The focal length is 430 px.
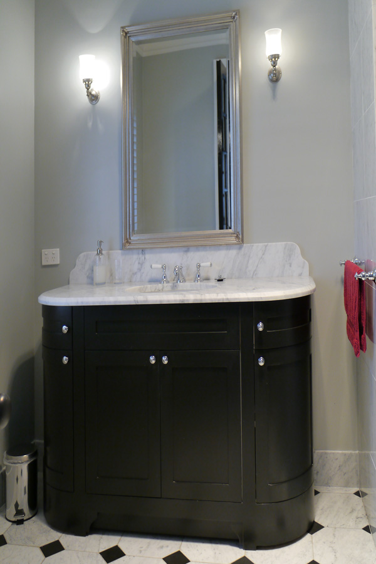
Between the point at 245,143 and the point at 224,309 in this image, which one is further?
the point at 245,143

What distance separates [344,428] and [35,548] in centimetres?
145

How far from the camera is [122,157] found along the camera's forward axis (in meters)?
2.24

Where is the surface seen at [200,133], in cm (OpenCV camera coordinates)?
(6, -74, 217)

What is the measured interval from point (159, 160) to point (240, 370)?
3.85 ft

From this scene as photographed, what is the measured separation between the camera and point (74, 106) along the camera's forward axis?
2.30 m

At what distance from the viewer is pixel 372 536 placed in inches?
65.9

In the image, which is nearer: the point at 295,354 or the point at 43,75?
the point at 295,354

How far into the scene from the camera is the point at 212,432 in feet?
5.35

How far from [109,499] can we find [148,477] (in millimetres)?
188

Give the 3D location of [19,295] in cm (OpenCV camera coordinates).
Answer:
(-86, 7, 221)

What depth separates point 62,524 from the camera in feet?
5.75

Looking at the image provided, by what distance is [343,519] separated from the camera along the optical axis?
5.92 feet

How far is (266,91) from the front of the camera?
213 centimetres

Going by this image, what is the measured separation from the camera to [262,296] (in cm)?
156

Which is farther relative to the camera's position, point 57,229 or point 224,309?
point 57,229

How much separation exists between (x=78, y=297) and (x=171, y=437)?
64 cm

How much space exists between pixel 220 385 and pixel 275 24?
5.72ft

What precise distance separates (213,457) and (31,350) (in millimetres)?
1197

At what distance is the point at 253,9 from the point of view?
2135mm

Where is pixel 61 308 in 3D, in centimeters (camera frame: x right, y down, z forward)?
(-50, 10, 172)
